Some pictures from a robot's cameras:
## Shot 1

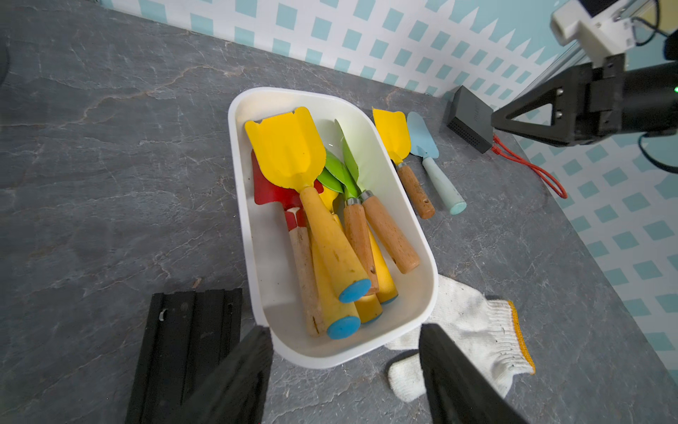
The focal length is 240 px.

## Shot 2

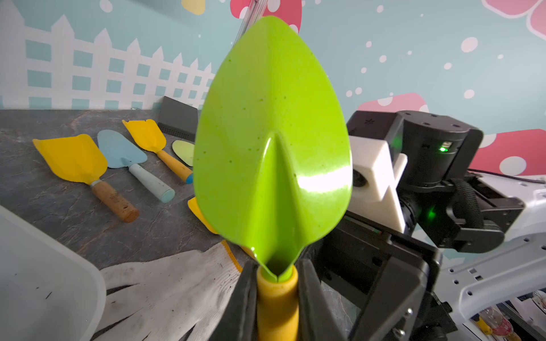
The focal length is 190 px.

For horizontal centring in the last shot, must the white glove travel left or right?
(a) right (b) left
(a) right
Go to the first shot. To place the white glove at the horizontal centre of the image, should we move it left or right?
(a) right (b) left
(b) left
